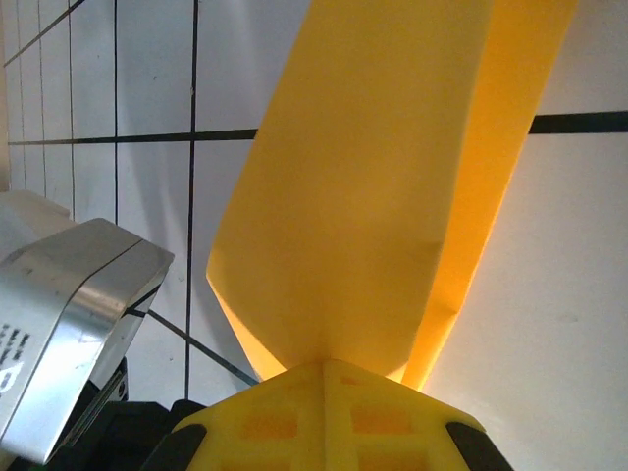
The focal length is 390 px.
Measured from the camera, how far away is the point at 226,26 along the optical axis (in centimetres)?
15.7

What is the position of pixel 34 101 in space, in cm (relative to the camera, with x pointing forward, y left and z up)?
(40.0, 29.1, 14.4)

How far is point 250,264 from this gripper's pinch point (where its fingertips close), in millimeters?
36

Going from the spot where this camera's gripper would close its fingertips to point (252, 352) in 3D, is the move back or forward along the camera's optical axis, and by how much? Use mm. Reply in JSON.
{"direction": "forward", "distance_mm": 18}

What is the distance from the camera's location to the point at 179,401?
139 mm

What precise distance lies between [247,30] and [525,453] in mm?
160

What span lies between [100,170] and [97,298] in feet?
0.759

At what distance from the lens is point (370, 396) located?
72 mm

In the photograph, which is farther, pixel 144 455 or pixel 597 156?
pixel 144 455

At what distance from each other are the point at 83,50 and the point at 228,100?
0.201 metres

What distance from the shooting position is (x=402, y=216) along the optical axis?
0.079 m

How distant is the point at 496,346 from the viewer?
0.091 metres

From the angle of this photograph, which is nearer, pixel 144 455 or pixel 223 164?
pixel 144 455

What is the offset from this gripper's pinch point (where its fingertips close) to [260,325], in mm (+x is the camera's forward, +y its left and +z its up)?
(13, 17, 11)

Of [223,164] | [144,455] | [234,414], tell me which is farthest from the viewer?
[223,164]

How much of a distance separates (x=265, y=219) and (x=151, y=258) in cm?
3.2

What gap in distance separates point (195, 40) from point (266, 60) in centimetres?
5.6

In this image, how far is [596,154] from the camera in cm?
7.5

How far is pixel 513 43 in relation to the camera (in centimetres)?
8.2

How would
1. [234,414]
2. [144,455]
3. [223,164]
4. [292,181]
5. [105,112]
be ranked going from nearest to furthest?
1. [234,414]
2. [292,181]
3. [144,455]
4. [223,164]
5. [105,112]

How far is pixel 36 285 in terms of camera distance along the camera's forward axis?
0.076m

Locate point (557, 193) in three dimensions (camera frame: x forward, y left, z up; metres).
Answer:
(0.080, -0.051, 0.010)

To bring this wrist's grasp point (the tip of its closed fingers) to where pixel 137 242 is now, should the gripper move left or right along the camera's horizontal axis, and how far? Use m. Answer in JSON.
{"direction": "left", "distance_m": 0.049}

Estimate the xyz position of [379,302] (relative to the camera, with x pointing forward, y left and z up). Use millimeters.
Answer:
(84, -14, -14)

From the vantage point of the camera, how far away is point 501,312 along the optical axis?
89mm

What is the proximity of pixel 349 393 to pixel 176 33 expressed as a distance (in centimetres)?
18.7
